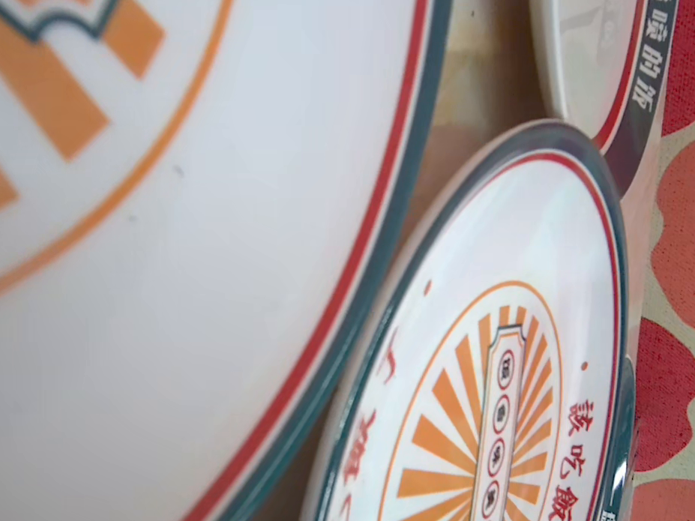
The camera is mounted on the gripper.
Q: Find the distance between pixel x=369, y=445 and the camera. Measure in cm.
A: 10.1cm
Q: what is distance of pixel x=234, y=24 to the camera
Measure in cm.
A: 6.5cm
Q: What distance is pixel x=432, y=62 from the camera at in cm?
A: 8.3cm
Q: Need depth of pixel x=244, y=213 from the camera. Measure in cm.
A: 6.5cm
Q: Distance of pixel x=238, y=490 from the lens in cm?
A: 5.8cm
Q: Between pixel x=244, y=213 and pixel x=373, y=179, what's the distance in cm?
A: 2.1cm
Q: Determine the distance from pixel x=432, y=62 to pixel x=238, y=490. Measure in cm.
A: 6.5cm
